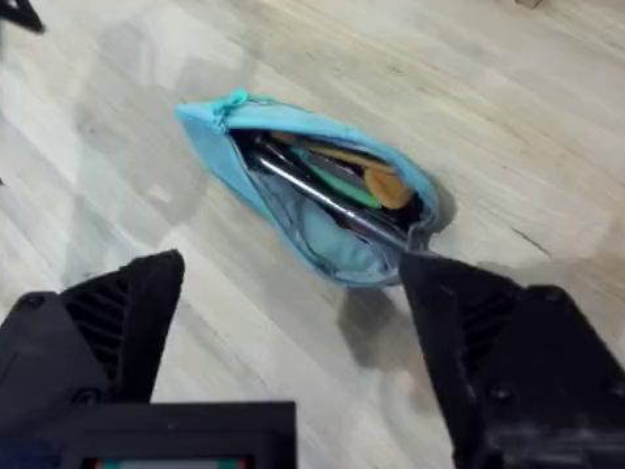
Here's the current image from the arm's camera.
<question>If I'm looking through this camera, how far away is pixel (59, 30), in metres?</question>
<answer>0.558</answer>
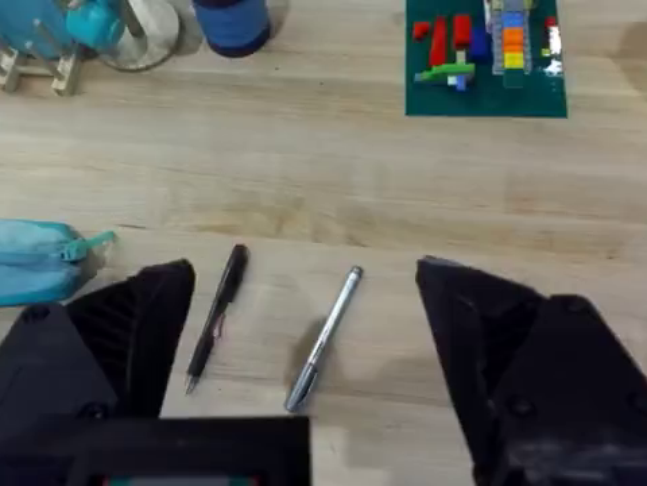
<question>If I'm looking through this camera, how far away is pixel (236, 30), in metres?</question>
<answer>0.499</answer>
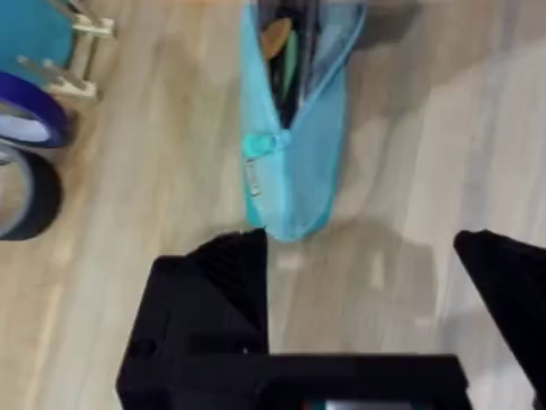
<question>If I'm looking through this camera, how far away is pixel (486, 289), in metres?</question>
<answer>0.176</answer>
